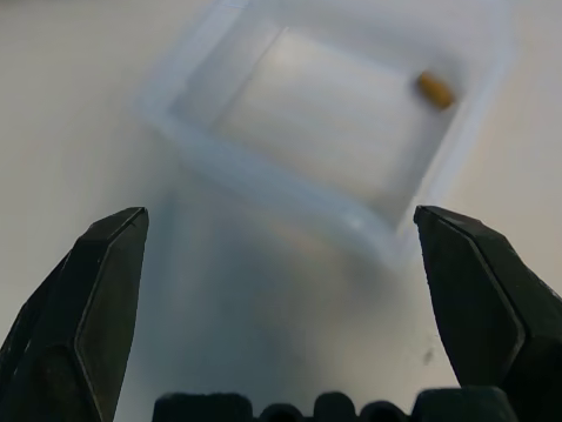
| line length pixel 415,1 to pixel 272,249 (cm) | 14.1 |
| pixel 58,79 depth from viewpoint (cm) | 24.2 |
| viewer distance to pixel 415,1 (cm) | 22.7 |
| pixel 541,100 z distance from camera (cm) | 20.8 |
| pixel 21,33 observed depth (cm) | 26.0 |
